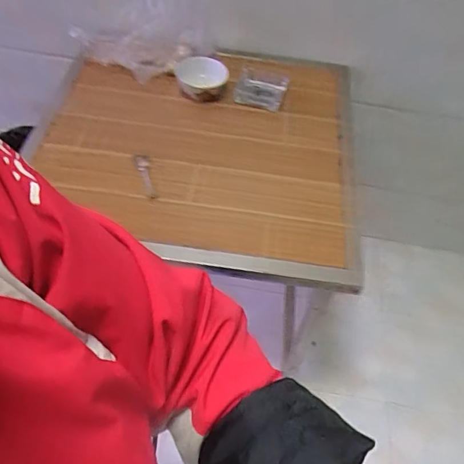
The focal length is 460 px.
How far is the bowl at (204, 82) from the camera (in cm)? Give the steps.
Opposite edges: (174, 74), (229, 74)
Real span: about 11.2 cm
Span in pixels = 229 - 174 = 55 px
Distance from the camera = focal length * real span / span in pixels = 460 * 11.2 / 55 = 93.7 cm
